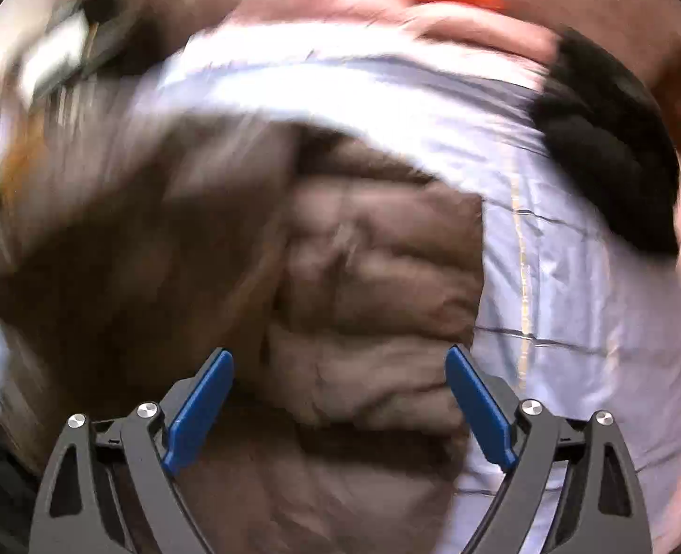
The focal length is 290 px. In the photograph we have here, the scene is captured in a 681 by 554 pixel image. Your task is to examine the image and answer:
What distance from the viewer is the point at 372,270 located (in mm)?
210

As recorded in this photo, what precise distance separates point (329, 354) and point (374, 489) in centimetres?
9.3

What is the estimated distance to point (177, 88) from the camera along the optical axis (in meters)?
0.52

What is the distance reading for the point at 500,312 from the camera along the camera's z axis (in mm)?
225

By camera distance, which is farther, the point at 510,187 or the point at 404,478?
the point at 510,187

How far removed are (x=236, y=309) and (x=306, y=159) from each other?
0.15 meters

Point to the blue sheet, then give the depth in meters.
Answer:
[581, 293], 0.220 meters

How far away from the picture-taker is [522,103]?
39.7cm

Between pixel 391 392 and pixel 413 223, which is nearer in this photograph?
pixel 391 392

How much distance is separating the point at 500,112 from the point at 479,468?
507mm

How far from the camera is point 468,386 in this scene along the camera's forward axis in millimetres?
85

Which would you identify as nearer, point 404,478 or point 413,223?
point 404,478

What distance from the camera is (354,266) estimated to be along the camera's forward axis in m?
0.21

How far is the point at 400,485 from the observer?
0.454 ft

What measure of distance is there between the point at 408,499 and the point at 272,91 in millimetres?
587

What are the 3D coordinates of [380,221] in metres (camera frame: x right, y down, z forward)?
(0.032, -0.044, 0.224)

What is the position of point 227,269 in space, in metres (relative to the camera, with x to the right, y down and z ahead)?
(-0.074, -0.005, 0.180)

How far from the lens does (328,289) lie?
203mm

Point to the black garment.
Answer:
(609, 166)
